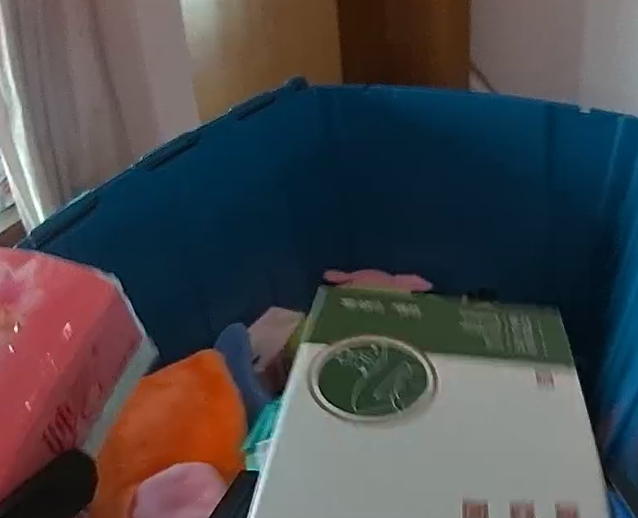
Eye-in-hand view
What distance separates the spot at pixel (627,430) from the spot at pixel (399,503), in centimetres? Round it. Around 13 centimetres.
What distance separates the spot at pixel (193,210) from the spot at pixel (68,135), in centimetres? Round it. Around 95 centimetres.
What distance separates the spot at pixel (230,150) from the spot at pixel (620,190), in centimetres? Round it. Around 38 centimetres.
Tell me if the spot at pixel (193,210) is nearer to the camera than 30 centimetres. No.
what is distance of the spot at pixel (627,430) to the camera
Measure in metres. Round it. Around 0.16 metres.
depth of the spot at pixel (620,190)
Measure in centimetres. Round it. Around 43 centimetres.
